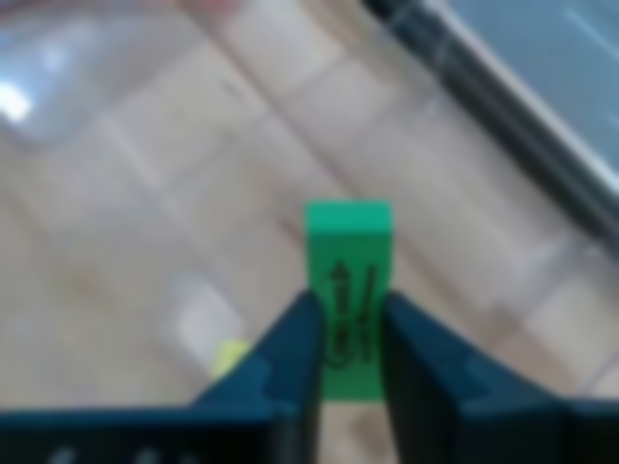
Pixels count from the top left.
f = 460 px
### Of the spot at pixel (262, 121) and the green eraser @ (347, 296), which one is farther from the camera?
The farther one is the spot at pixel (262, 121).

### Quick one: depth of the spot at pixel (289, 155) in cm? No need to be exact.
Roughly 28 cm.

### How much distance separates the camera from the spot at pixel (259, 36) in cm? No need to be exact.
Roughly 29 cm.

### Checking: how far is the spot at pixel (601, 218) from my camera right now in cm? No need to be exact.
That's 27 cm.

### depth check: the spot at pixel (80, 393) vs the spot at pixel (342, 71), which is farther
The spot at pixel (342, 71) is more distant.

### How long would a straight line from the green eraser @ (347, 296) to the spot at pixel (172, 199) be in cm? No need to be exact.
roughly 19 cm

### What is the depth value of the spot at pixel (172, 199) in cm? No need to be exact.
I'd say 27 cm.

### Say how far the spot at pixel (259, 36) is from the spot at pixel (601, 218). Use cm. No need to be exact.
I'd say 24 cm.

